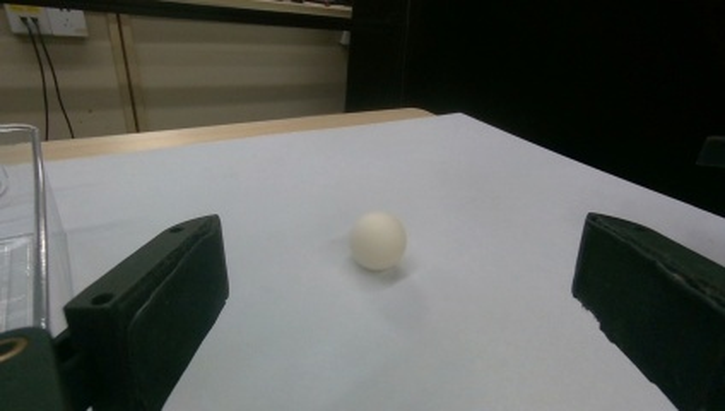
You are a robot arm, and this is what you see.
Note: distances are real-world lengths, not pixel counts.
the spot at pixel (166, 112) to the spot at pixel (236, 115) dist: 276 millimetres.
the spot at pixel (64, 372) depth value: 51 millimetres.
lens-to-spot at pixel (448, 65) distance: 1234 millimetres.
3D distance between the spot at pixel (638, 173) and the spot at pixel (156, 365): 984 millimetres.
